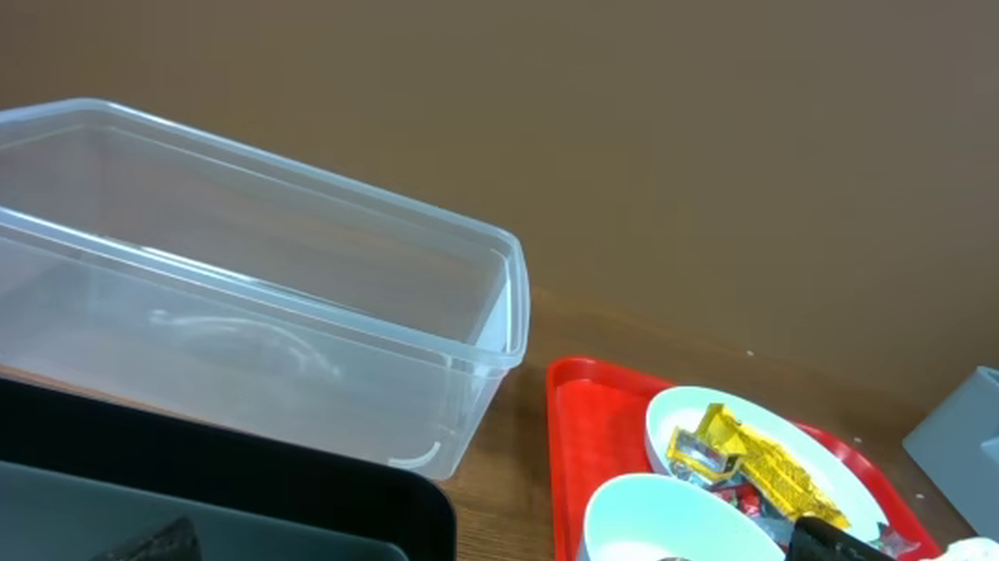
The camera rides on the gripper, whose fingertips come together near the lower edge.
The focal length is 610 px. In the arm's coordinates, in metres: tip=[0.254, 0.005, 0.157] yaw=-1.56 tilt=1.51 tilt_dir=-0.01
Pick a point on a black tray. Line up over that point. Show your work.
Black tray: pixel (49, 472)
Going straight down, the gripper lands: below the image
Offset right in the image ≈ -0.155 m
Offset up in the image ≈ 0.134 m
Image right, in the arm's axes = (cos(yaw), sin(yaw)) = (cos(-1.56), sin(-1.56)) = (0.011, -1.000)
Image up, in the arm's axes = (-sin(yaw), cos(yaw)) = (1.000, 0.011)
Move = offset right × image right + offset up × image up = -0.155 × (0.011, -1.000) + 0.134 × (1.000, 0.011) = (0.132, 0.156) m
New position = tip + move = (0.254, 0.005) + (0.132, 0.156) = (0.386, 0.161) m
Distance to move = √(0.132² + 0.156²) = 0.204 m
Already lined up (within 0.02 m)? 0.204 ≥ 0.02, so no
